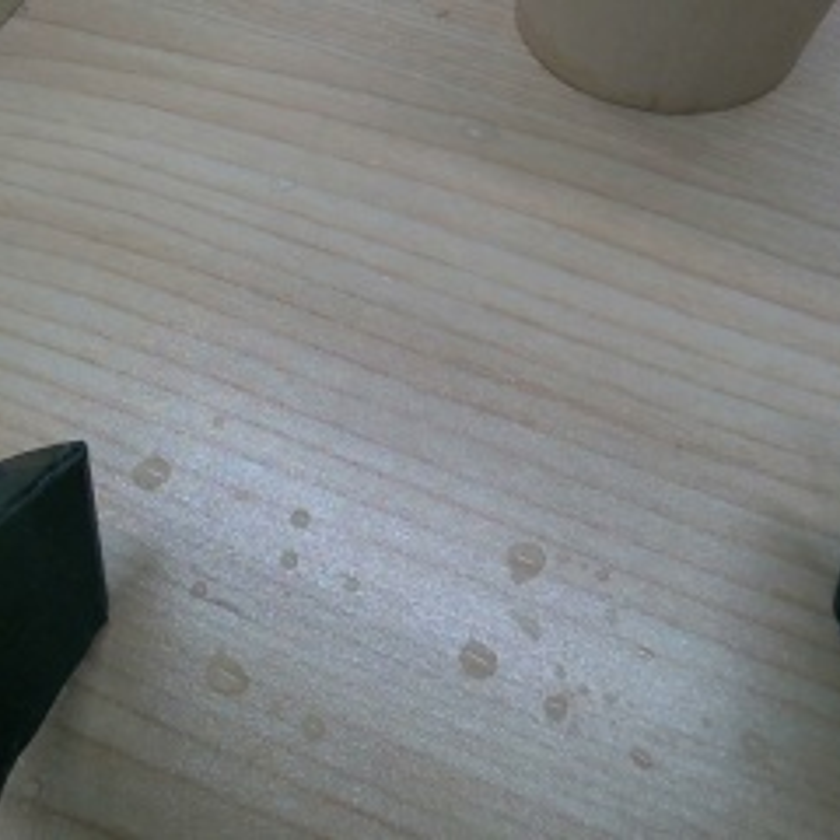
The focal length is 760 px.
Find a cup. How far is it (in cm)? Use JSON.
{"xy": [673, 57], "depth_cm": 12.5}
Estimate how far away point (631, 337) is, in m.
0.12
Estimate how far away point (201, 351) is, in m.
0.12
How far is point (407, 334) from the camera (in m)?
0.12
